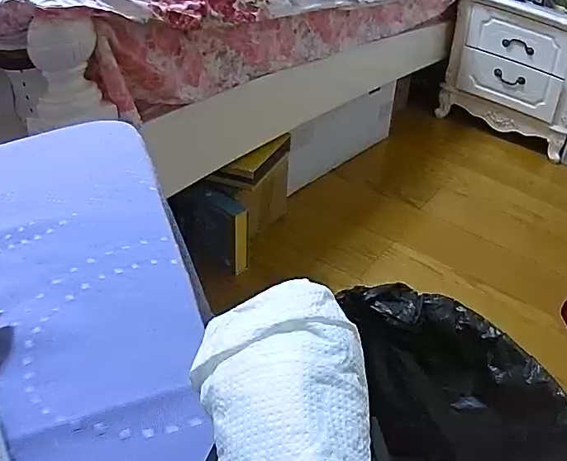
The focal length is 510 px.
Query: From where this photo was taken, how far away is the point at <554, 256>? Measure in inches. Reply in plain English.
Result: The estimated depth of the point at <554, 256> from the camera is 48.9 inches.
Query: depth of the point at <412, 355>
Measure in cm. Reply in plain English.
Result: From the viewpoint of this photo, the point at <412, 355> is 36.7 centimetres away.
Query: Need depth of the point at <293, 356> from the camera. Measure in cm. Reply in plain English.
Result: Looking through the camera, the point at <293, 356> is about 9.9 centimetres away.
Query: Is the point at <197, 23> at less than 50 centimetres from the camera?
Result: no
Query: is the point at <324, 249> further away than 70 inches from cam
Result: no
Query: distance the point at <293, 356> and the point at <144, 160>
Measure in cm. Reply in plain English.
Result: The actual distance between the point at <293, 356> and the point at <144, 160> is close to 22.1 centimetres.
